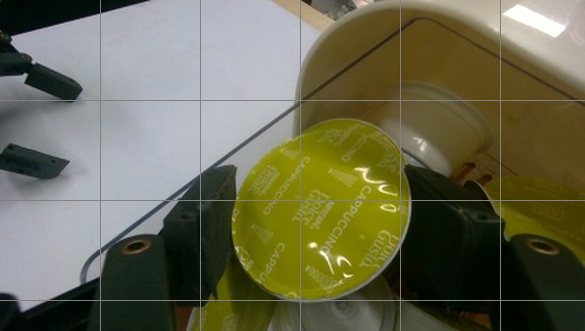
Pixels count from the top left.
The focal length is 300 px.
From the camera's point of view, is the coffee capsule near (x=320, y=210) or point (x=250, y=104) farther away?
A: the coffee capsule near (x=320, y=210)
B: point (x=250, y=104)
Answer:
B
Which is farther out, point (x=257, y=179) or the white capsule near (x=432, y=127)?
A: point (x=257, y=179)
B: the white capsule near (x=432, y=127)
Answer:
B
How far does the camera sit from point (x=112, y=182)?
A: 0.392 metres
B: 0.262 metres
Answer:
B
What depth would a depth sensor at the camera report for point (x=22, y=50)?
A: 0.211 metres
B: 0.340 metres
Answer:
B
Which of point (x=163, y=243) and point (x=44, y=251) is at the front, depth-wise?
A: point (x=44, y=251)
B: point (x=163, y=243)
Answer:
B
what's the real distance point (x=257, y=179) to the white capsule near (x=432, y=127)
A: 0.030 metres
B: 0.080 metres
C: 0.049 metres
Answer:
B
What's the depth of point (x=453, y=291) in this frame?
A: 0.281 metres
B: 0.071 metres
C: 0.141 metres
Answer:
B
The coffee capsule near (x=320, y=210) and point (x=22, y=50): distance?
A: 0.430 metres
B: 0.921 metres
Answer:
A
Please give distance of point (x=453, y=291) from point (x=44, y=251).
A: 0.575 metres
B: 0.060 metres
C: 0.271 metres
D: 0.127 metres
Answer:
C
